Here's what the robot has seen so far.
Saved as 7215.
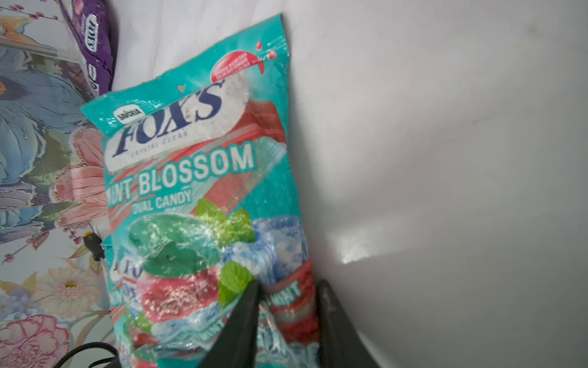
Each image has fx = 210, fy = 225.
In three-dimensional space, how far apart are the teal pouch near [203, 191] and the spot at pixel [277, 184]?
3.4 cm
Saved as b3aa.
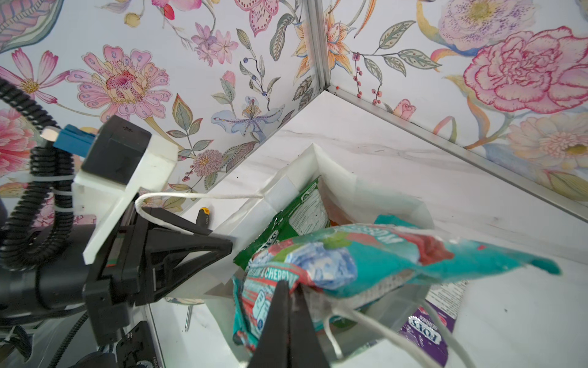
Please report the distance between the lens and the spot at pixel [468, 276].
9.0 cm
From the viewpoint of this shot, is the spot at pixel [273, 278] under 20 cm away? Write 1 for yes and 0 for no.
1
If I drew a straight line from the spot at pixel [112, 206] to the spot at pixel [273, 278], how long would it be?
13.1 cm
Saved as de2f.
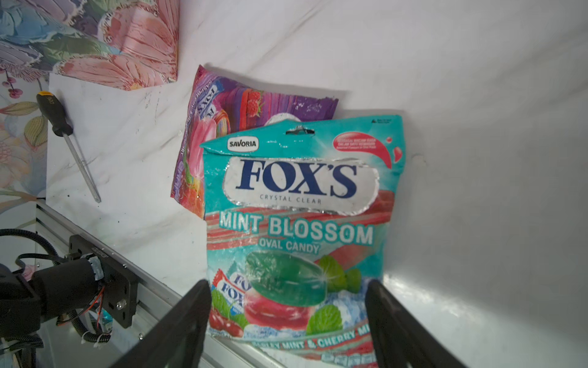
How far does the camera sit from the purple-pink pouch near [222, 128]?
16.2 cm
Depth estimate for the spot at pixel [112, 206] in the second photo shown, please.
14.6 cm
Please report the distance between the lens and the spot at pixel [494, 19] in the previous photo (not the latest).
31.4 cm
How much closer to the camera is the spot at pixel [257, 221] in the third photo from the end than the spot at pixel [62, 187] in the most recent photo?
30.9 cm
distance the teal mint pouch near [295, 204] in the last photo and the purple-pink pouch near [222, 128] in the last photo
8.5 cm
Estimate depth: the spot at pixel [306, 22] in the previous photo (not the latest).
55.7 cm
